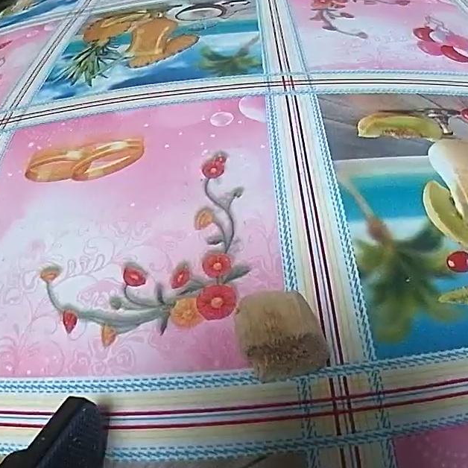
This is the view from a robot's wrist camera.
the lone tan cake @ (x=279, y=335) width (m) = 0.02
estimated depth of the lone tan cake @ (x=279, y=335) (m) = 0.10
